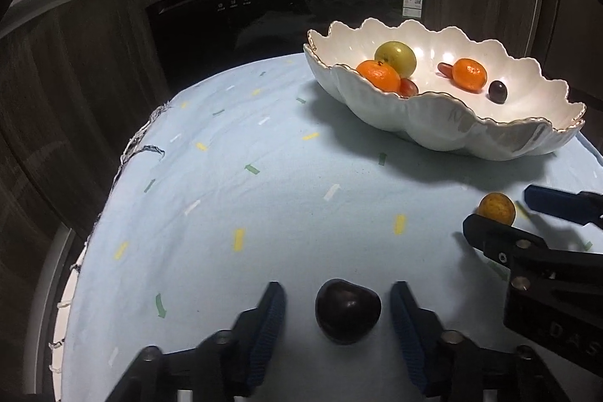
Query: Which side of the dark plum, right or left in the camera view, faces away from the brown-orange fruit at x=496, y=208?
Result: Left
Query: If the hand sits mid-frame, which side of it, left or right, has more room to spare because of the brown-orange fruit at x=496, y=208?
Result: Left
